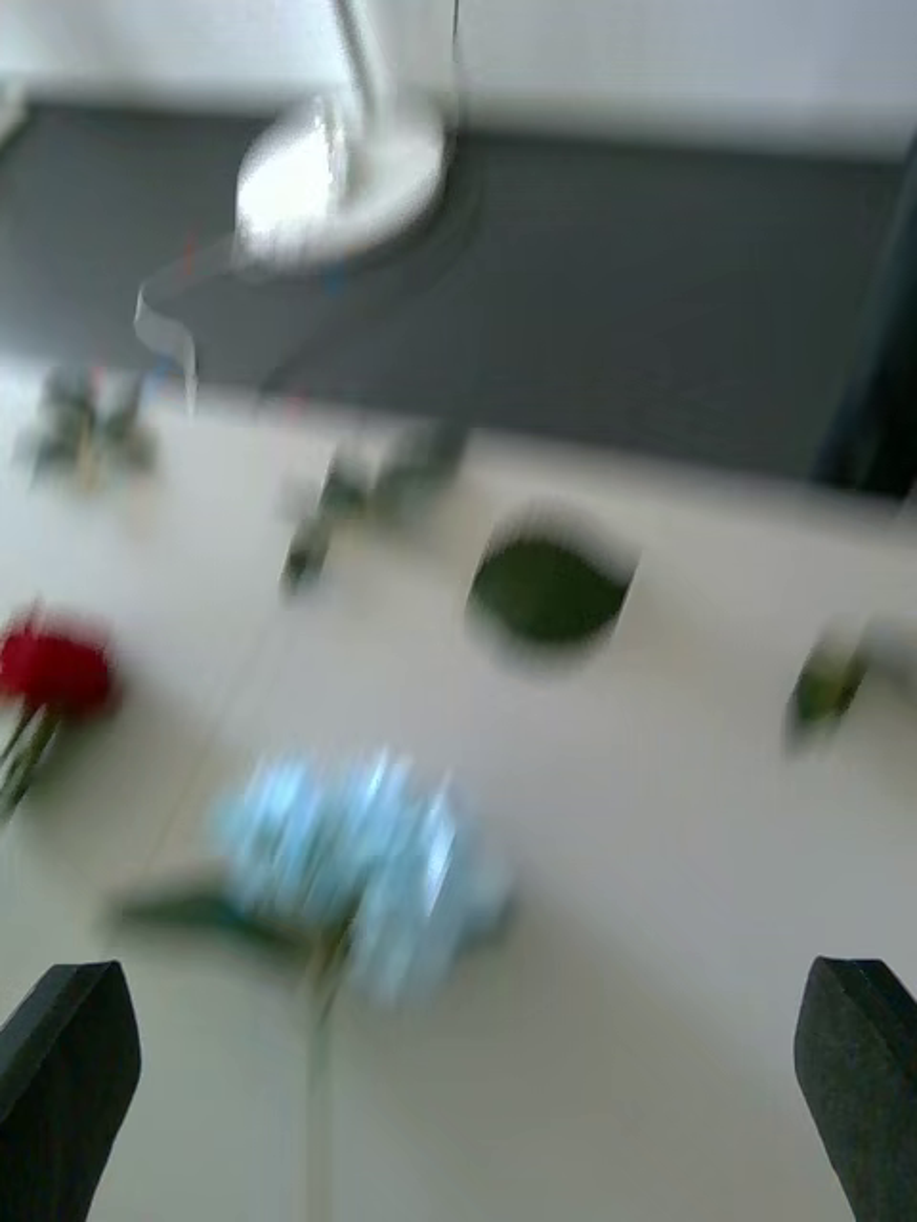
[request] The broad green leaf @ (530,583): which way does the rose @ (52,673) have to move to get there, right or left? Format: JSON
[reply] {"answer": "right"}
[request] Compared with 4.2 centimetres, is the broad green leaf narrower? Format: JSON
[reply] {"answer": false}
